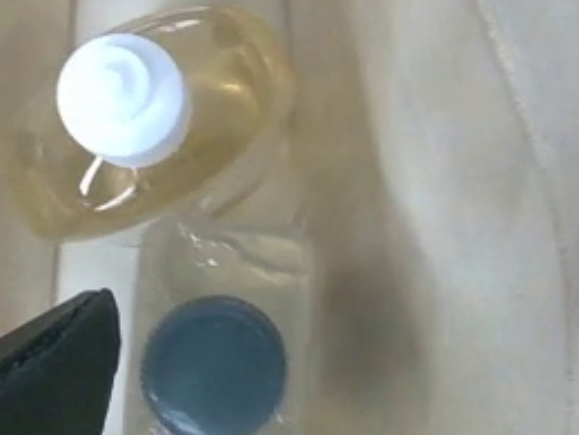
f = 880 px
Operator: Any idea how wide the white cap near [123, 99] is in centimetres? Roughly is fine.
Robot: 3 centimetres
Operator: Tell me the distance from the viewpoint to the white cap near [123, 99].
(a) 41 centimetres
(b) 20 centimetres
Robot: b
